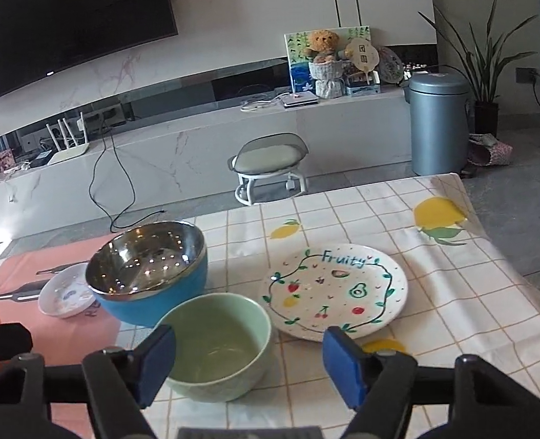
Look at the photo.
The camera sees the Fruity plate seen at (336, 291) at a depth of 370 mm.
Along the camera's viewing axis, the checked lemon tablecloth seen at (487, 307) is 318 mm out.
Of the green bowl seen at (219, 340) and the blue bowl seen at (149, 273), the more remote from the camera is the blue bowl.
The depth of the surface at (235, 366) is 307 mm.
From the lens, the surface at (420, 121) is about 1359 mm away.
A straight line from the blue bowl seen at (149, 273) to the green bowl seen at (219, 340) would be 112 mm long.
